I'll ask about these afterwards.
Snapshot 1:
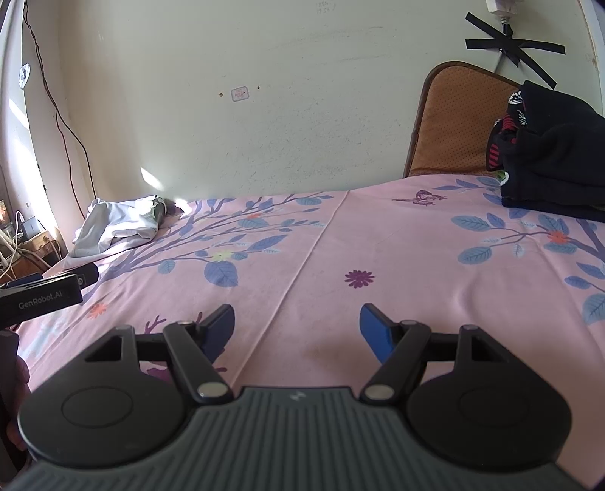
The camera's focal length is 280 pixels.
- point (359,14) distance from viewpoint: 35.9 centimeters.
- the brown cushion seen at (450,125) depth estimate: 39.4 centimeters.
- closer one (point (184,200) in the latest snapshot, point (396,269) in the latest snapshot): Point (396,269) in the latest snapshot.
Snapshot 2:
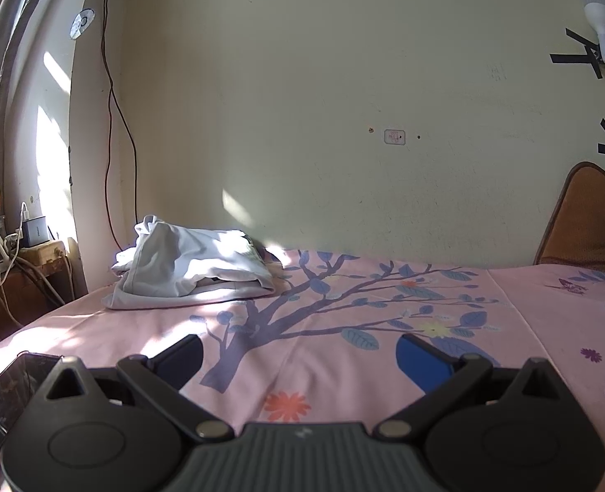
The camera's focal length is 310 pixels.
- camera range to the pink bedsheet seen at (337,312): 32.9 centimeters.
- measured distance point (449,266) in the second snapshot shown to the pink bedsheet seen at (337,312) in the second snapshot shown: 26.0 centimeters.
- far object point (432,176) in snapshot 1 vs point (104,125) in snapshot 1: Point (104,125) in snapshot 1.
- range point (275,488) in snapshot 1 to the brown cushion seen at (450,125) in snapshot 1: 50.5 centimeters.
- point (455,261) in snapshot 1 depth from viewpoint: 21.5 centimeters.
